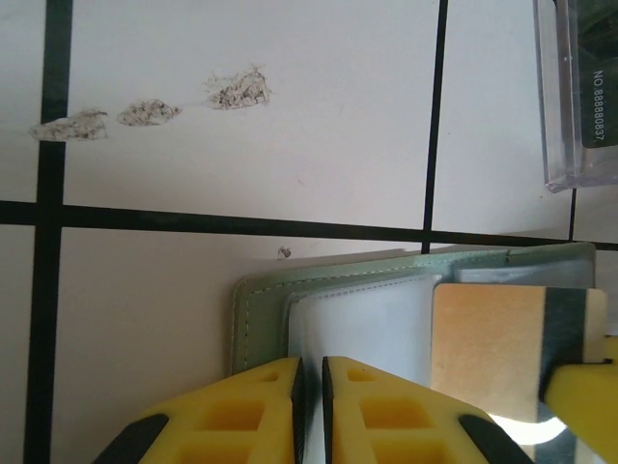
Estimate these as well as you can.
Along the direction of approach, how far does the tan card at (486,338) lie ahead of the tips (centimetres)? About 2.2 cm
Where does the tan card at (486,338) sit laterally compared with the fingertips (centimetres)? Right 5.4 cm
